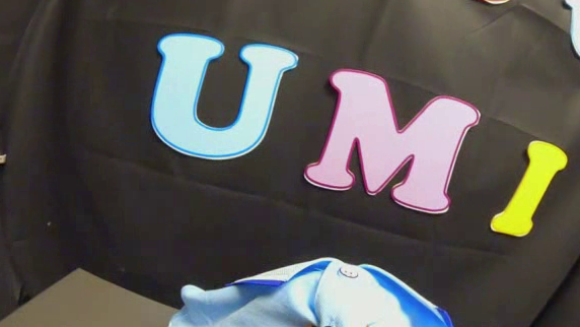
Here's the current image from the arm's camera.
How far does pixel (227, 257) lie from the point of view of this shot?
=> Depth: 80.1 cm.
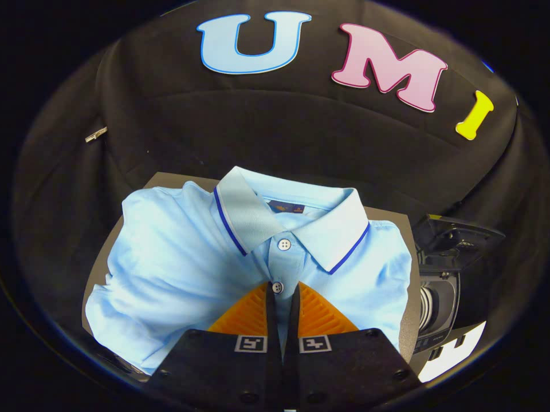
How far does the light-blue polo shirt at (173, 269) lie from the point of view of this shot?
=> Depth: 14.5 cm.
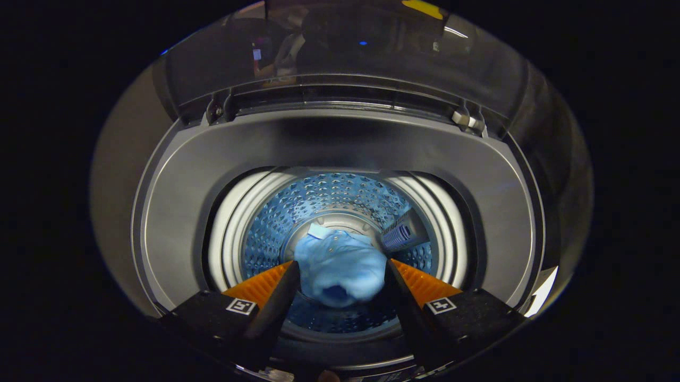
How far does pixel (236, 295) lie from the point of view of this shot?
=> Depth: 7.9 cm.
